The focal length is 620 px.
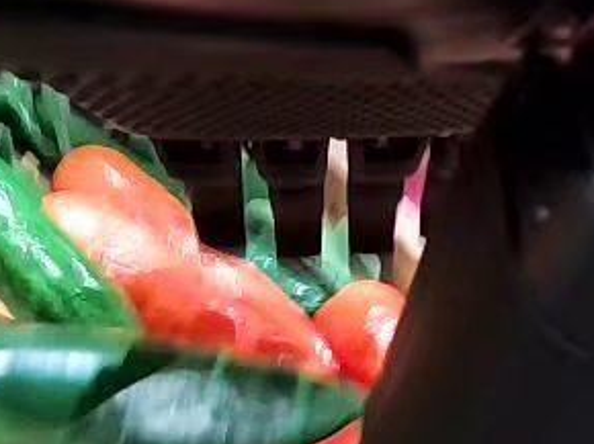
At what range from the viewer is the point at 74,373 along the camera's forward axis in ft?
0.428

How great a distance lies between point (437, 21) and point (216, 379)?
0.331 feet

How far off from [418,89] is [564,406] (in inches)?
1.38

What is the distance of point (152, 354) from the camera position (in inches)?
5.34

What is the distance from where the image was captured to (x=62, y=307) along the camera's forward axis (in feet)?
0.613

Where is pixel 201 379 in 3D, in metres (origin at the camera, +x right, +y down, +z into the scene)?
(-0.021, 0.035, 0.135)

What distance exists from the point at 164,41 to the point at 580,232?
40 mm

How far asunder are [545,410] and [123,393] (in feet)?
0.322

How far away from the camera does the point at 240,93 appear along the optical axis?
2.85 inches

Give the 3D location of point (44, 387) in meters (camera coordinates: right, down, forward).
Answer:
(-0.052, 0.034, 0.128)

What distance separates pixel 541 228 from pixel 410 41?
0.78 inches

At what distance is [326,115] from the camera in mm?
76

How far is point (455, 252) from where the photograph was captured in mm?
60

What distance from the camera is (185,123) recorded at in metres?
0.083

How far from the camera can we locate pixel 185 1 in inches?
2.11

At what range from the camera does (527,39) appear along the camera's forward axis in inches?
2.14

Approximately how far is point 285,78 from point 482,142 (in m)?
0.021

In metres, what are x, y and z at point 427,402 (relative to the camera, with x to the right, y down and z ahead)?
(0.014, 0.019, 0.063)
